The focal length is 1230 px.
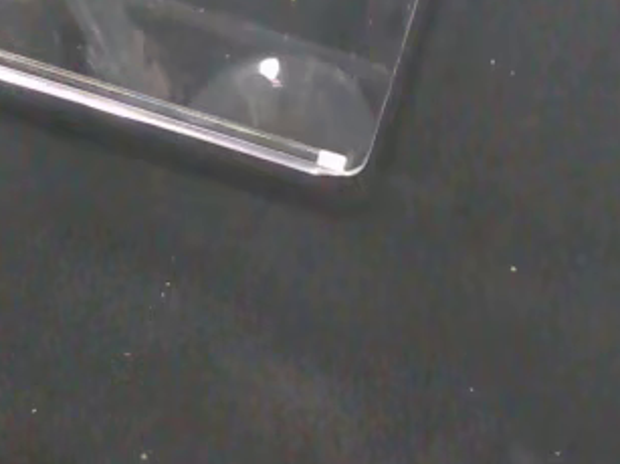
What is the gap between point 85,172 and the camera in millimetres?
311

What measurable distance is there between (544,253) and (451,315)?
0.029 meters

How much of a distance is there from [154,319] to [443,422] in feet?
0.245

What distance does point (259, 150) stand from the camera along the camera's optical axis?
31.1cm

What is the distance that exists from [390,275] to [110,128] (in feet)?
0.260

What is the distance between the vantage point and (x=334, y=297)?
306 mm

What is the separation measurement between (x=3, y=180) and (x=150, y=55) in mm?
47

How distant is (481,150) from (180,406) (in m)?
0.098

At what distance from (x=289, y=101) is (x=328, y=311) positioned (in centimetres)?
5.4

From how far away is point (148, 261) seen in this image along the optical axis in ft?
1.007

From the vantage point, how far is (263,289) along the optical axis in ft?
1.004

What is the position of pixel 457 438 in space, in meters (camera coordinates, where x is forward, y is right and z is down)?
(0.300, 0.036, 0.051)

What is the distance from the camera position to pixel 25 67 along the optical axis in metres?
0.314

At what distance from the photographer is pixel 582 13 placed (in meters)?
0.319

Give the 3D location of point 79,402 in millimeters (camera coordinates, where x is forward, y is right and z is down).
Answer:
(301, -54, 41)

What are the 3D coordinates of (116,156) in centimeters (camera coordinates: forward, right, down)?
(31.1, -4.8, -1.9)

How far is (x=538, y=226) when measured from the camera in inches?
12.17

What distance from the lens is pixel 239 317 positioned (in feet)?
0.999
